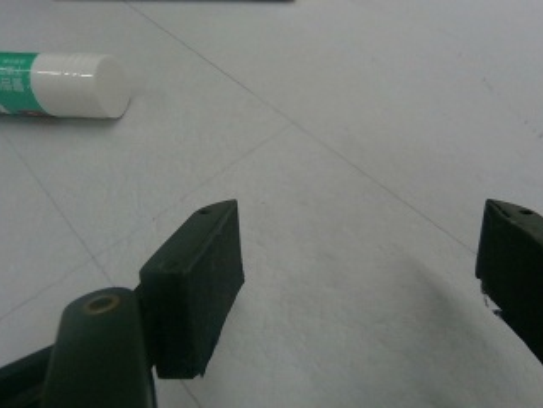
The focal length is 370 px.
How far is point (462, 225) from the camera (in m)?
0.132
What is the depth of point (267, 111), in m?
0.165
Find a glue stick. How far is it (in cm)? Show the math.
Location: (63, 85)
Edge pixels: (47, 115), (48, 54)
Apparent size = sqrt((48 - 47)**2 + (115 - 54)**2) = 61 px
True size ~ 2.4 cm
Depth = focal length * true size / apparent size = 370 * 2.4 / 61 = 14.6 cm
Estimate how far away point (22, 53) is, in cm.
14.5
